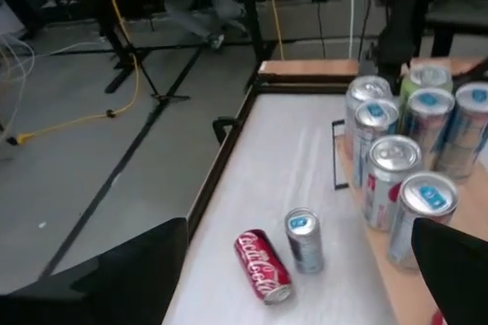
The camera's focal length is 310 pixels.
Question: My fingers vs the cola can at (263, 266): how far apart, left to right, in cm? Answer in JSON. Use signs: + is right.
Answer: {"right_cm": -2.0}

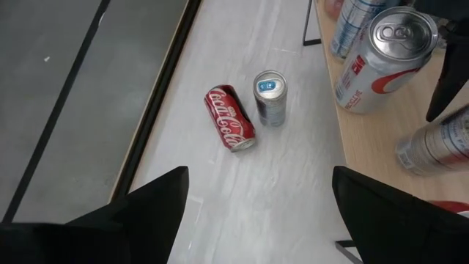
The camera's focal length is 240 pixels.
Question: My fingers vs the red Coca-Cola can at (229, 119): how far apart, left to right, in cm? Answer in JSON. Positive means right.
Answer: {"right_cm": -2.5}

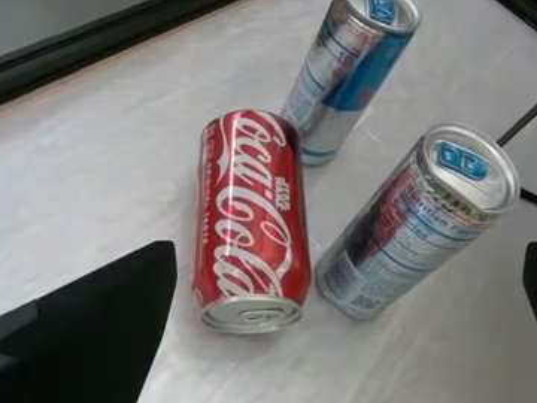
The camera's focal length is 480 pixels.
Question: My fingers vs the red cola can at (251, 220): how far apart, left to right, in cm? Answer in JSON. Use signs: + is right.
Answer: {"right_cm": -3.7}

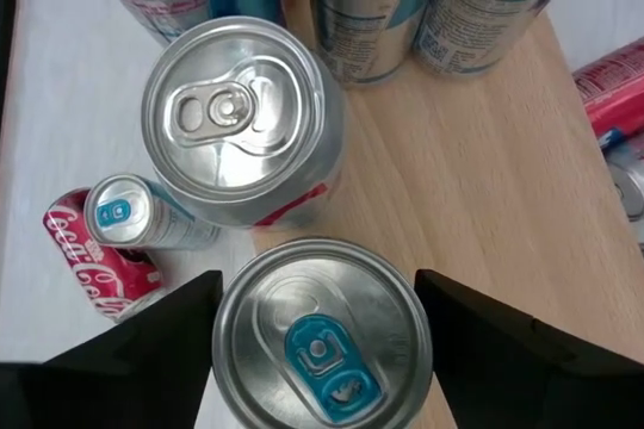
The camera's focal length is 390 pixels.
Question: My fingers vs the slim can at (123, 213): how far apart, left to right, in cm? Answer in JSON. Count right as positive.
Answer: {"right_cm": -11.5}

